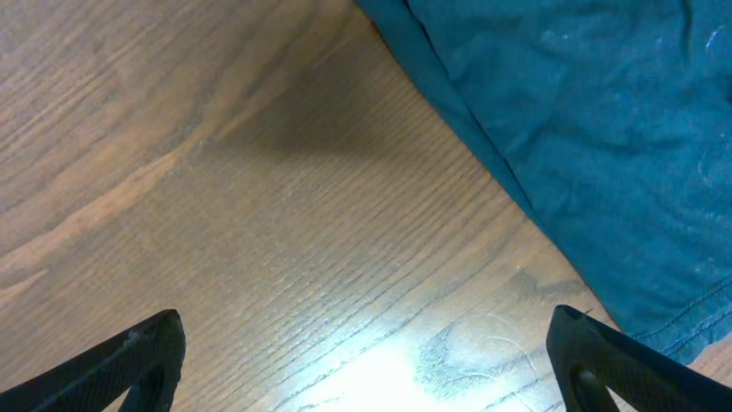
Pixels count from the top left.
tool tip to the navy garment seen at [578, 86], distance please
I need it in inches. 8.6 in
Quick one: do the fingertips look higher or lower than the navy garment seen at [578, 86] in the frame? lower
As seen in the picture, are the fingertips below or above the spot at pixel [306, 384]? above
